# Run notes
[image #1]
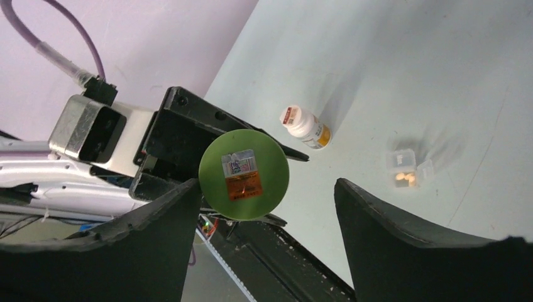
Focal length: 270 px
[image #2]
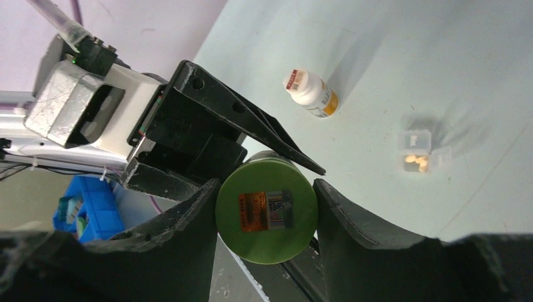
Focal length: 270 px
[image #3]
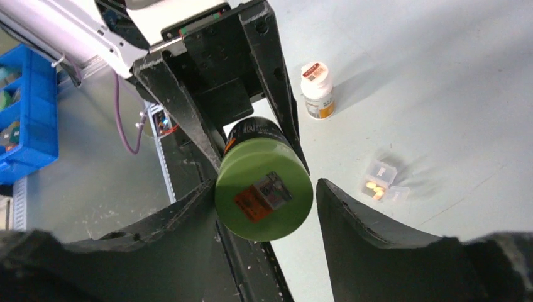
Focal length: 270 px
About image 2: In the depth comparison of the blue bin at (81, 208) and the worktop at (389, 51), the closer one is the worktop.
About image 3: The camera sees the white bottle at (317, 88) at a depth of 40.1 cm.
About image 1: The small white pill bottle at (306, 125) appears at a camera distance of 43.8 cm.
